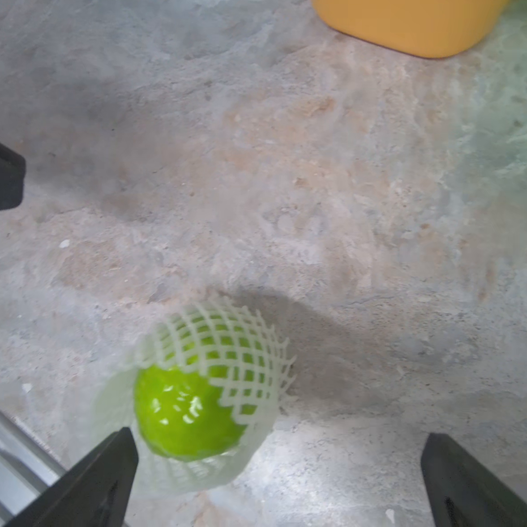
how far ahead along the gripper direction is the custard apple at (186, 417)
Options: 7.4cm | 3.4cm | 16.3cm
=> 3.4cm
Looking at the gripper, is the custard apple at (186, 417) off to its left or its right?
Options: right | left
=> left
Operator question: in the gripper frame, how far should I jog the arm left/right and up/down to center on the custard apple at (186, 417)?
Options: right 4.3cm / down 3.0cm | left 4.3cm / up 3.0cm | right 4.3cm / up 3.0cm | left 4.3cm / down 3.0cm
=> left 4.3cm / down 3.0cm
